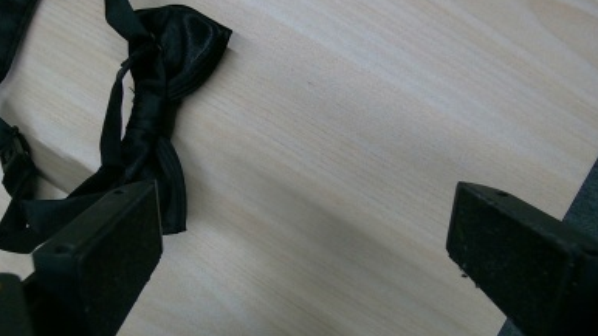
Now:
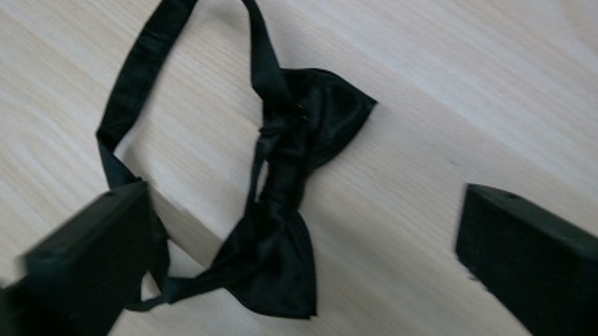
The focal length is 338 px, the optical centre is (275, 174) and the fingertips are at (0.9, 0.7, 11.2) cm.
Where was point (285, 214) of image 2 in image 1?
[151, 140]
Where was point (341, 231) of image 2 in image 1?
[214, 157]
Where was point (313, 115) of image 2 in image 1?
[172, 47]
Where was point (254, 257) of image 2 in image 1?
[123, 182]
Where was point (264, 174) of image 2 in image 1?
[129, 104]
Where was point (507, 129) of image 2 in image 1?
[355, 49]
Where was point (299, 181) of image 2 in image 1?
[166, 111]
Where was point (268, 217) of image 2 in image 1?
[133, 143]
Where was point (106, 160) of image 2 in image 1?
out of view
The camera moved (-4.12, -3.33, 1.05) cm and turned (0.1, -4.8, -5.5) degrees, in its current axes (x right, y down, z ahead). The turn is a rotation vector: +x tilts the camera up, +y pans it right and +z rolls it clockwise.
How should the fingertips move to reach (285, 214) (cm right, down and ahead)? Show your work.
In image 1: (151, 140)
Lens distortion: small
With the camera's turn undone = (151, 140) rotated by (-0.1, 4.8, 5.5) degrees = (186, 131)
Shift in x = 186 - 285 = -99 px
Pixels from centre = 186 - 275 = -89 px
Depth = (focal length * move right - pixels from centre * move ahead) / shift = (338 * (-4.12) - (-89) * 1.05) / (-99) = (-1392.56 - (-93.45)) / (-99) = -1299.11 / (-99) = 13.1 cm
Right of the camera = (x - centre x) * depth / focal length = (285 - 275) * 13.1 / 338 = 0.4 cm
Down from the camera = (y - centre y) * depth / focal length = (214 - 174) * 13.1 / 338 = 1.6 cm
From the fingertips = (right, down, depth) - fingertips = (0.4, 1.6, 13.1) - (0.9, 0.7, 11.2) = (-0.5, 0.9, 1.9) cm
Would the fingertips close on that exact spot? no
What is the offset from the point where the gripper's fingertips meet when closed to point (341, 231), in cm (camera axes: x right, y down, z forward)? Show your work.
In image 1: (214, 157)
Lens distortion: small
With the camera's turn undone = (214, 157) rotated by (-0.1, 4.8, 5.5) degrees = (245, 153)
Shift in x = 245 - 341 = -96 px
Pixels from centre = 245 - 275 = -30 px
Depth = (focal length * move right - pixels from centre * move ahead) / shift = (338 * (-4.12) - (-30) * 1.05) / (-96) = (-1392.56 - (-31.5)) / (-96) = -1361.06 / (-96) = 14.2 cm
Right of the camera = (x - centre x) * depth / focal length = (341 - 275) * 14.2 / 338 = 2.8 cm
Down from the camera = (y - centre y) * depth / focal length = (231 - 174) * 14.2 / 338 = 2.4 cm
From the fingertips = (right, down, depth) - fingertips = (2.8, 2.4, 14.2) - (0.9, 0.7, 11.2) = (1.9, 1.7, 3.0) cm
Would the fingertips close on that exact spot? no
